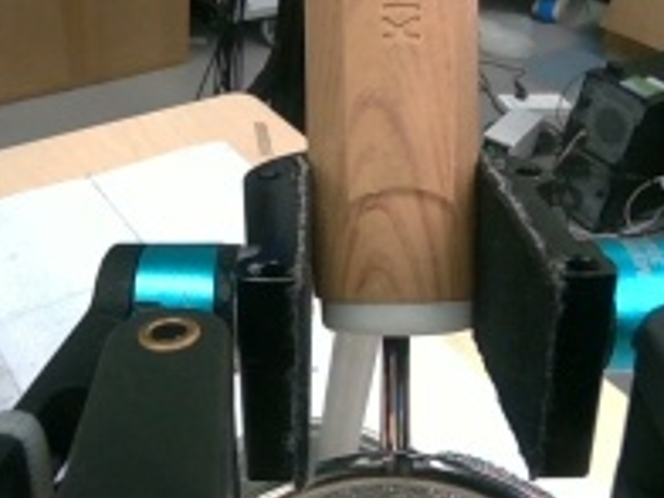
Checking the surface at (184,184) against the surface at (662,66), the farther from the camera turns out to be the surface at (662,66).
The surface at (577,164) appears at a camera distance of 176 centimeters.
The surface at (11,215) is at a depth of 57 centimeters.
